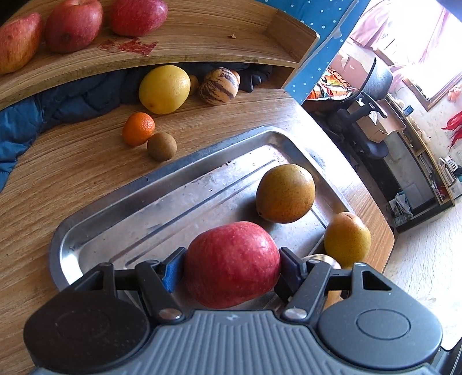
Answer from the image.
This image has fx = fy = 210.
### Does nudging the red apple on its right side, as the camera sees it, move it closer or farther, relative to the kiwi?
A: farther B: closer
B

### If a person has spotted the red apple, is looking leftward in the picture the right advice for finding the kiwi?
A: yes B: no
A

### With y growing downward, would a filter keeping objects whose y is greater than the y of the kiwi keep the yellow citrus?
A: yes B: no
B

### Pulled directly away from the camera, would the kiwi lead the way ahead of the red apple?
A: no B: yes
B

